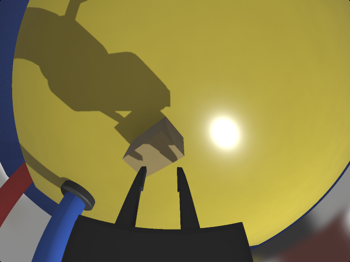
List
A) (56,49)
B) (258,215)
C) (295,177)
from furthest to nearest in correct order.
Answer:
(258,215) > (295,177) > (56,49)

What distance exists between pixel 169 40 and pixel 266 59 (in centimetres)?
11.1

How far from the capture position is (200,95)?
13.9 cm

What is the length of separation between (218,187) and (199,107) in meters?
0.138

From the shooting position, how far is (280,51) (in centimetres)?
10.8

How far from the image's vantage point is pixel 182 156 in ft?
0.425

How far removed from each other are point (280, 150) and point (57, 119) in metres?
0.356

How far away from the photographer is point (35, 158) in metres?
0.202

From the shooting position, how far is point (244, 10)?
0.301 ft

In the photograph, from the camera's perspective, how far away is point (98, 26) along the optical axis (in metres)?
0.103

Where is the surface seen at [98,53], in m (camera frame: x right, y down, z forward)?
(-0.086, -0.088, 0.118)

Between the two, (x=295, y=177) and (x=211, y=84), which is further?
(x=295, y=177)

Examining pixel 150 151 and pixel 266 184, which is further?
pixel 266 184

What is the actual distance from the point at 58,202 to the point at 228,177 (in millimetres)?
506

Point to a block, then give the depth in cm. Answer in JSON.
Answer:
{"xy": [155, 148], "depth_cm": 12.6}

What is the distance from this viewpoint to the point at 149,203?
229 mm

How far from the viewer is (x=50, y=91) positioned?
135 millimetres

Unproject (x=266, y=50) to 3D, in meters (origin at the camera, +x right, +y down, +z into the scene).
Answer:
(0.104, -0.092, 0.111)
